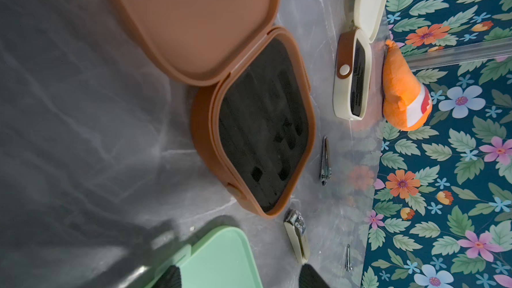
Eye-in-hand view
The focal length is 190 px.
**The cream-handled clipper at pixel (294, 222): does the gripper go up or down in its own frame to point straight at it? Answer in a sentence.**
In the tool frame, the vertical direction toward the cream-handled clipper at pixel (294, 222) is down.

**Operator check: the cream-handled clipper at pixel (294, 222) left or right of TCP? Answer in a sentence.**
In the photo, the cream-handled clipper at pixel (294, 222) is found to the right of the gripper.

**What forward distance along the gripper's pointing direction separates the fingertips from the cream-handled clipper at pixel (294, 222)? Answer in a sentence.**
The forward distance from the fingertips along the gripper's axis to the cream-handled clipper at pixel (294, 222) is 9.2 cm.

